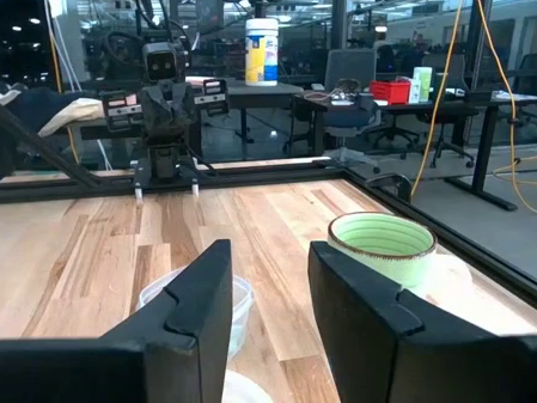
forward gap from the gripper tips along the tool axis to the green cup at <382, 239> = 0.229m.
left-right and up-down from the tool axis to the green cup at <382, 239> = 0.124m right, 0.117m down.
